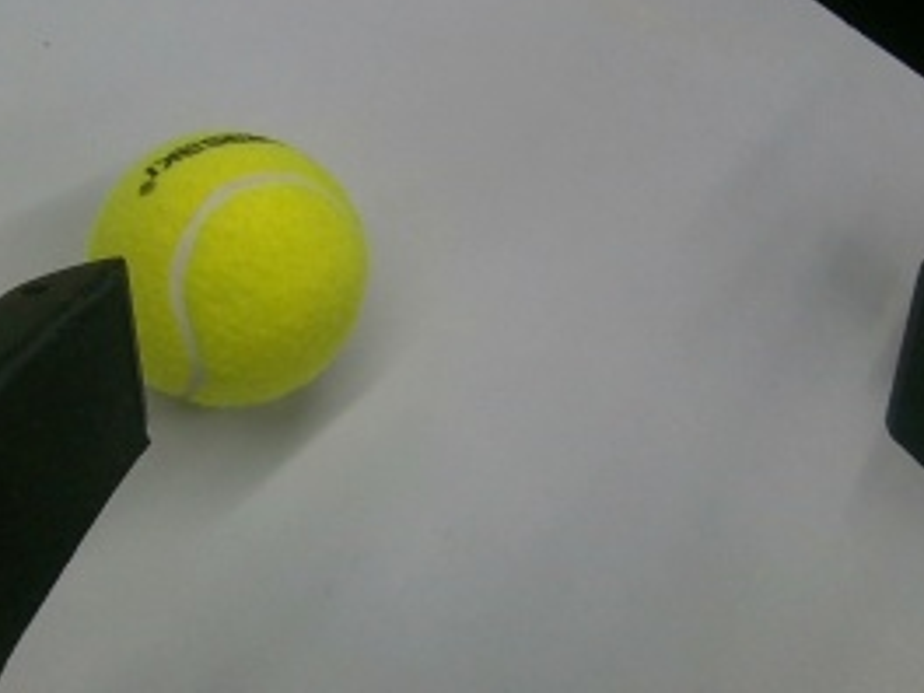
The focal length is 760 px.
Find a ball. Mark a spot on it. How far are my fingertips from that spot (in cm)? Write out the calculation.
Where the fingertips would meet: at (502, 286), depth ≈ 11.2 cm
Ball: at (236, 271), depth ≈ 16.0 cm
Ahead = object depth - fingertip depth = 16.0 - 11.2 = 4.8 cm
Right of the fingertips ≈ -5.1 cm
Down from the fingertips ≈ -0.2 cm
Straight-line distance = sqrt(ahead^2 + right^2 + down^2) = sqrt(4.8^2 + (-5.1)^2 + (-0.2)^2) = 7.0 cm
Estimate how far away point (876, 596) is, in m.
0.23
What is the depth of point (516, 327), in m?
0.25
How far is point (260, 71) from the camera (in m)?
0.28
